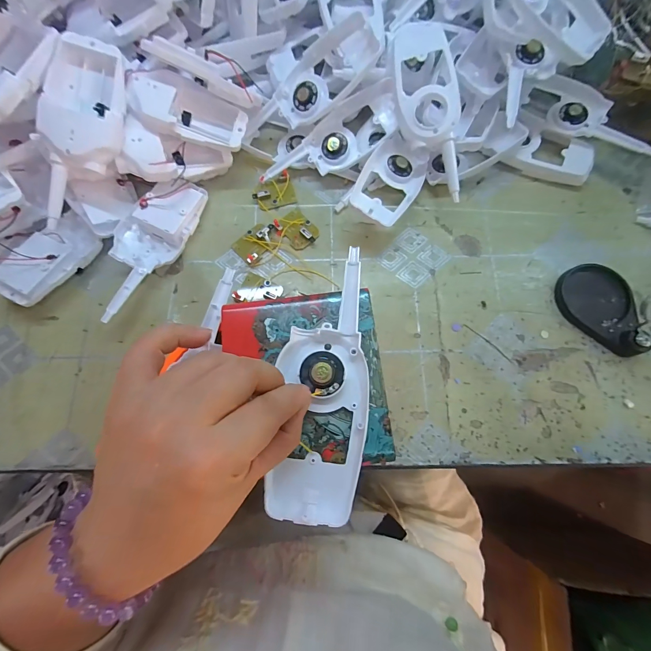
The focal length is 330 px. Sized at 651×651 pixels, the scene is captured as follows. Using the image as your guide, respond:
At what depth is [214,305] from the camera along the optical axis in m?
0.24

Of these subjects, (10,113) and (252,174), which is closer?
(10,113)

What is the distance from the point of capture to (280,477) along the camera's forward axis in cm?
19.7

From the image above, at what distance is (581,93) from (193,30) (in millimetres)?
437

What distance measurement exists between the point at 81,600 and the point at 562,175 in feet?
1.66

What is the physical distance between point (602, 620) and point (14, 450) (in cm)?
83.1

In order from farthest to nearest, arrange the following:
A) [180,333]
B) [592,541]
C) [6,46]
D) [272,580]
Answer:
[592,541]
[6,46]
[272,580]
[180,333]

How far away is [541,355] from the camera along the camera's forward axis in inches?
12.17

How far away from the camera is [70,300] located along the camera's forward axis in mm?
338

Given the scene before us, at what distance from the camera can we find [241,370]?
15.4 centimetres

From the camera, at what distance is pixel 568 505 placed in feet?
2.85

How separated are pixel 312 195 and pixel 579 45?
11.10 inches

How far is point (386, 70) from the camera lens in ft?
1.10

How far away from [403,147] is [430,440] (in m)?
0.30

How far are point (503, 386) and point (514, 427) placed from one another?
36 mm

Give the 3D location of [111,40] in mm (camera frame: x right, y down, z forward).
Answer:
(-204, -272, 310)

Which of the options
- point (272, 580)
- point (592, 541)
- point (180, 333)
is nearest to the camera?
point (180, 333)

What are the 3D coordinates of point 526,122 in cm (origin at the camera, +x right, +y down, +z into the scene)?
(22.2, -22.5, 36.0)

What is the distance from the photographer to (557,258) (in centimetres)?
33.4

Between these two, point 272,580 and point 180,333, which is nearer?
point 180,333

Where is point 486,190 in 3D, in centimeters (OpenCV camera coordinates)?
(17.6, -14.7, 35.6)

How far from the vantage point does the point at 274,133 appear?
380 mm
